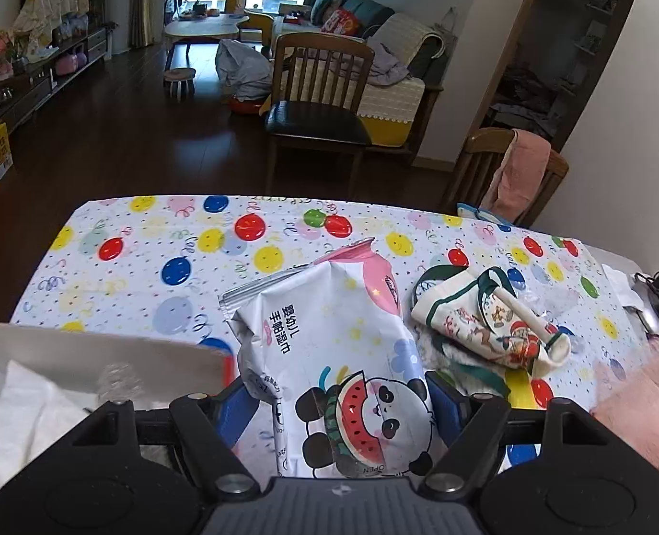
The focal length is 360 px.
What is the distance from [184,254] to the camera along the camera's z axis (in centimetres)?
43.1

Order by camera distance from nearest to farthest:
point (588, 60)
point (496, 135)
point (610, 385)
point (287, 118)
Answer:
point (610, 385)
point (496, 135)
point (287, 118)
point (588, 60)

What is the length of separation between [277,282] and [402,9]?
2.94 meters

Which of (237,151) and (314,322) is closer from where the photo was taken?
(314,322)

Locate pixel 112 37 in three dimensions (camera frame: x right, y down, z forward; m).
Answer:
(-2.503, -2.715, 2.938)

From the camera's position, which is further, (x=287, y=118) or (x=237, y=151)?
(x=237, y=151)

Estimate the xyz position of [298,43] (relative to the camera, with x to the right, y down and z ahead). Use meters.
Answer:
(-0.143, -1.007, 1.382)

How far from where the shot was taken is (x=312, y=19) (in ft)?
10.81

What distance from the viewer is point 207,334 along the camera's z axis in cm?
36.4

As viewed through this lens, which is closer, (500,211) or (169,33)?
(500,211)

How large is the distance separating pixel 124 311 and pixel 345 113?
144.5 centimetres

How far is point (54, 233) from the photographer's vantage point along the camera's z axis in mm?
1321

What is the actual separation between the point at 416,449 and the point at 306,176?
5.932 ft

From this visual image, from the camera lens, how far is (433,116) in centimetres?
191.4

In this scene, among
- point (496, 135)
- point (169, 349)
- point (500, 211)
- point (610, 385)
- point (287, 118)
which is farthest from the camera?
point (287, 118)

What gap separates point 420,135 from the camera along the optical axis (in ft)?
6.27

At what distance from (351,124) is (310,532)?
1.60m

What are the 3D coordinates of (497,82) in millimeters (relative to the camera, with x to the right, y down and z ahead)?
(980, -1120, 1757)

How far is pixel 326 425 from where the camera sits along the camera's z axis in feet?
0.37

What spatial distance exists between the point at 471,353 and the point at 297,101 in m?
1.53

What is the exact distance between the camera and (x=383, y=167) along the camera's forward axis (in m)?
2.05

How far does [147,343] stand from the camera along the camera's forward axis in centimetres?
23.3

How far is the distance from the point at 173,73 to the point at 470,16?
7.213ft
